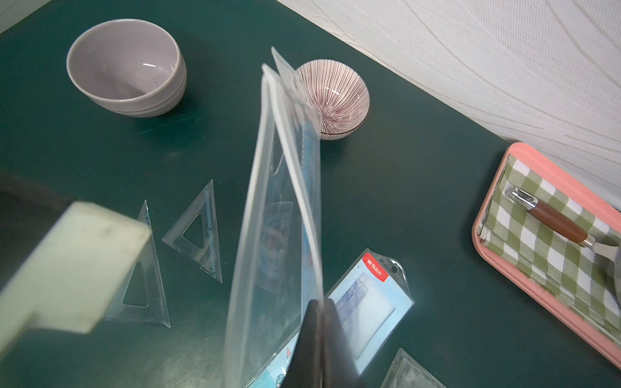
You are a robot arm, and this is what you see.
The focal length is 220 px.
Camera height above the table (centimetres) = 29.1
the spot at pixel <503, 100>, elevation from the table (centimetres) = 4.0
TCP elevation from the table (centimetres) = 18.6
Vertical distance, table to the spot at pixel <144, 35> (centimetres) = 5.6
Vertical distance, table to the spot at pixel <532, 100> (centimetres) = 6.2
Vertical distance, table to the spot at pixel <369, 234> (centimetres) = 0.0
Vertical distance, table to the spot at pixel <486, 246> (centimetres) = 1.6
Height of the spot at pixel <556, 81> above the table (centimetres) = 9.8
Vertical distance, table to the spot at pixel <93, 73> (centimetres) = 5.0
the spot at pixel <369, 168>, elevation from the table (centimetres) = 0.0
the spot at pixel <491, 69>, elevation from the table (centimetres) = 6.7
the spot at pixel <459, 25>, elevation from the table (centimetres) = 9.3
